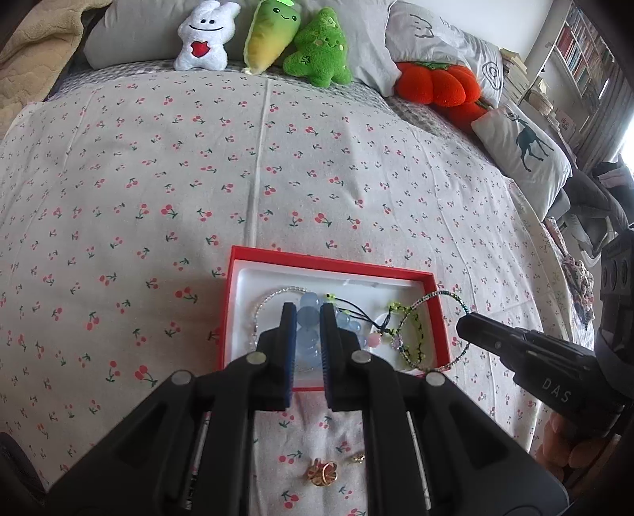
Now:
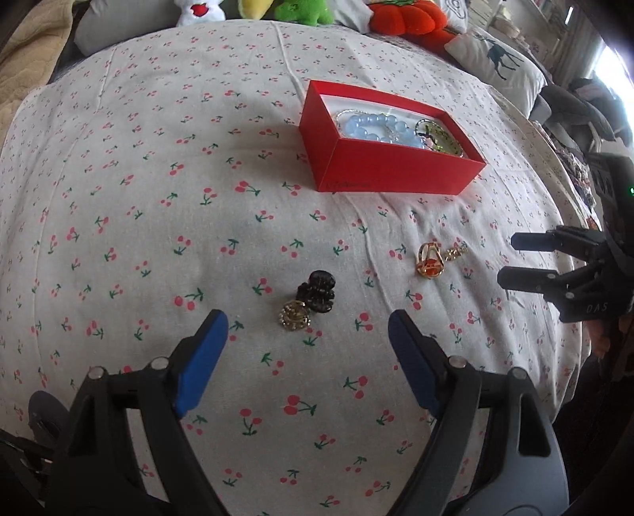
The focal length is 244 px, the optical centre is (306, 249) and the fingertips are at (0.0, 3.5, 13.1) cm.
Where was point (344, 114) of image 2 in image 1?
[274, 298]
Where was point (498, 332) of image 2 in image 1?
out of view
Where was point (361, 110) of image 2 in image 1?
[302, 287]
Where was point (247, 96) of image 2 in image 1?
[183, 219]
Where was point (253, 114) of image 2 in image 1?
[180, 254]
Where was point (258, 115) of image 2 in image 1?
[185, 258]
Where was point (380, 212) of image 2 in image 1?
[281, 422]
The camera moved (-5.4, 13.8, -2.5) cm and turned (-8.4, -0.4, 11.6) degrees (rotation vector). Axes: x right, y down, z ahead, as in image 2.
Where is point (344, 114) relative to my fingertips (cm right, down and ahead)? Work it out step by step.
In image 1: (274, 298)
Lens distortion: too large to triangulate
Depth ≈ 19.9 cm
Right of the camera ≈ 3.6 cm
Down from the camera ≈ -12.5 cm
Offset = (right, down, depth) − fingertips = (3.6, -12.5, 19.9) − (0.0, 3.5, 13.1) = (3.6, -16.0, 6.8) cm
Between the fingers? no
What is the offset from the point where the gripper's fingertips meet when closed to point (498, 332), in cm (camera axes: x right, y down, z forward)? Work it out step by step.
In image 1: out of view, so can't triangulate
Depth ≈ 15.7 cm
Right of the camera ≈ 17.1 cm
Down from the camera ≈ 7.3 cm
Offset = (right, down, depth) − fingertips = (17.1, 7.3, 15.7) − (0.0, 3.5, 13.1) = (17.1, 3.8, 2.6) cm
Between the fingers? no
